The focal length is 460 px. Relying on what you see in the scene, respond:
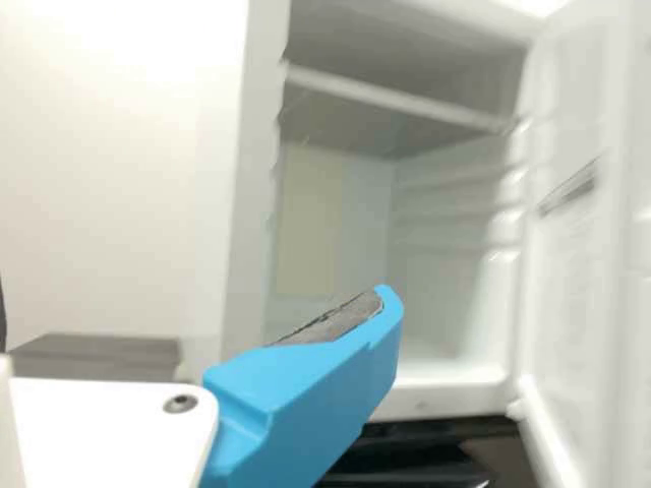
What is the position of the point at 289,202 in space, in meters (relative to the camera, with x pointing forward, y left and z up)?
(0.670, 0.052, 0.059)

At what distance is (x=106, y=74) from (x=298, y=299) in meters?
0.52

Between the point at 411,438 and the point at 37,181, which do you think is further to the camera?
the point at 37,181

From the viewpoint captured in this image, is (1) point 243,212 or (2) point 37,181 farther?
(2) point 37,181

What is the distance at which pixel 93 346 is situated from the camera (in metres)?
0.75

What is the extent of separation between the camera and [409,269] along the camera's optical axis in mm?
656

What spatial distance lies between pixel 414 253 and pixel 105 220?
544 mm

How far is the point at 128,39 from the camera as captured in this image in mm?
808

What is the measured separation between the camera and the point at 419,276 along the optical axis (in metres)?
0.63

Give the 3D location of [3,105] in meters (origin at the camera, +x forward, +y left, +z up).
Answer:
(0.773, 0.542, 0.233)

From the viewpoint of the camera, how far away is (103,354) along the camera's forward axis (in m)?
0.71

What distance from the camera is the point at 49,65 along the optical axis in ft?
2.57

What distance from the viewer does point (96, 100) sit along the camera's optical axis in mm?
799

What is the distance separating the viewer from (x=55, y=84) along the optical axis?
0.79 metres

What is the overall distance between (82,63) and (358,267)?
0.59 metres

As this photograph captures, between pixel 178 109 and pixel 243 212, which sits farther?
pixel 178 109

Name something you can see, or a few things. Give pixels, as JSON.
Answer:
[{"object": "inner shelf", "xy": [396, 100]}]

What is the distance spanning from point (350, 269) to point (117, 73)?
0.53 meters
